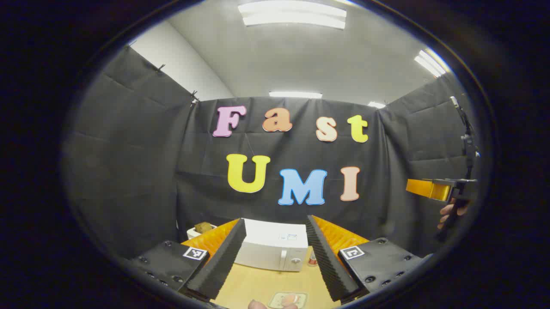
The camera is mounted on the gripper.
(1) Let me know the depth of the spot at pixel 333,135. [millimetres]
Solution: That's 1047 mm.
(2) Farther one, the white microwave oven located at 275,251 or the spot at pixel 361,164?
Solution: My answer is the spot at pixel 361,164.
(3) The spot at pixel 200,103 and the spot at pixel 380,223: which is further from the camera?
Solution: The spot at pixel 200,103 is further.
